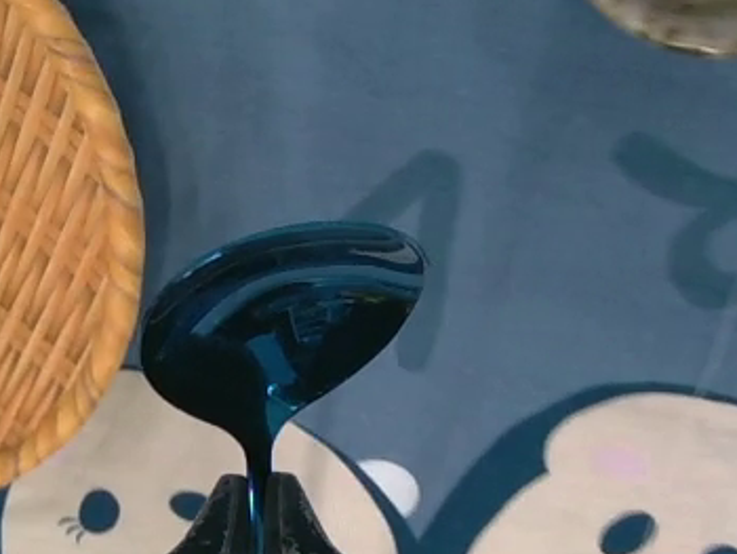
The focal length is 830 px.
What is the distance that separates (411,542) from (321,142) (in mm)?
129

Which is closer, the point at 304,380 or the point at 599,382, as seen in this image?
the point at 304,380

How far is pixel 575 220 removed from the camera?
22.4 cm

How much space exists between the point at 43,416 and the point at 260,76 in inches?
4.33

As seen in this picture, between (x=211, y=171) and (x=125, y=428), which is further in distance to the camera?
(x=125, y=428)

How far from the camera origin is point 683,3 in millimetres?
202

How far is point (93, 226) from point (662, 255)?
148 mm

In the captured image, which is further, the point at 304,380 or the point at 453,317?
the point at 453,317

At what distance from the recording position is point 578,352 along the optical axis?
0.237m

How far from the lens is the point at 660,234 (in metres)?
0.226

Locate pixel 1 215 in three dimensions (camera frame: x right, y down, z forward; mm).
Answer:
(-97, -16, 211)

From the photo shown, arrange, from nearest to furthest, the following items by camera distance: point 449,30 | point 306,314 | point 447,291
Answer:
point 306,314, point 449,30, point 447,291

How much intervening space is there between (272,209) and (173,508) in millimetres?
104

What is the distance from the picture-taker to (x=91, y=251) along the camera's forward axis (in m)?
0.207

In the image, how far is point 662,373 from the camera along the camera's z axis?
0.785ft

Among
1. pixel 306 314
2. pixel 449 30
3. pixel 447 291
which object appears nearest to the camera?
pixel 306 314

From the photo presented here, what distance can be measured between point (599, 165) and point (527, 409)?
0.071 metres

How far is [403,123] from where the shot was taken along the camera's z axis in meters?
0.214

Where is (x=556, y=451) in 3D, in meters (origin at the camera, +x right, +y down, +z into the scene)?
(0.056, 0.052, 0.248)

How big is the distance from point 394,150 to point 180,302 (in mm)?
103

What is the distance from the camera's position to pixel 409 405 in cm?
24.2

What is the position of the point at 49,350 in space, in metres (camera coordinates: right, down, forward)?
(-0.088, 0.020, 0.219)

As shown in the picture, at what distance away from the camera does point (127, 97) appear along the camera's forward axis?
0.688 feet
